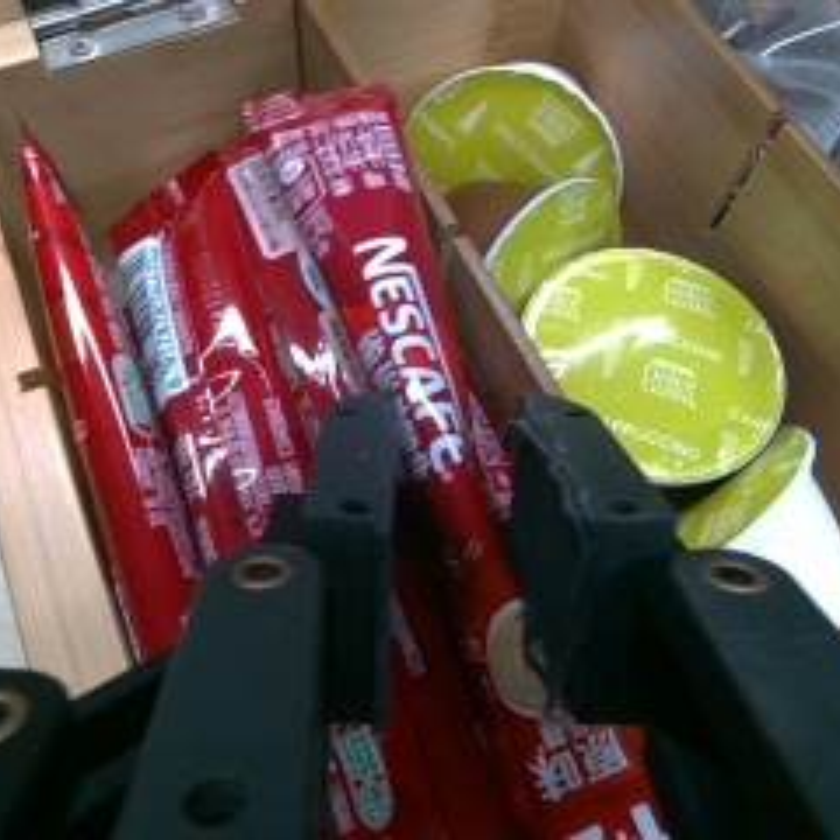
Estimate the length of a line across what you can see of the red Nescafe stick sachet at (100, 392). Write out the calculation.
Real size ≈ 1.0 cm
Edges: (68, 401), (139, 382)
Apparent size = √((139 − 68)² + (401 − 382)²) = 73 px
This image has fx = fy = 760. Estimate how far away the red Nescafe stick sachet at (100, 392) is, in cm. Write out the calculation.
Distance = focal length × real size / apparent size = 760 × 1.0 / 73 = 10.4 cm
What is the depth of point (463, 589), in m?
0.086
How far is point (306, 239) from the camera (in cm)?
12.7
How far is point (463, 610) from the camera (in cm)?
8.6
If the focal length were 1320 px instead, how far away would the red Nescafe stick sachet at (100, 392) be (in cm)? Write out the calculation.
Distance = focal length × real size / apparent size = 1320 × 1.0 / 73 = 18.1 cm
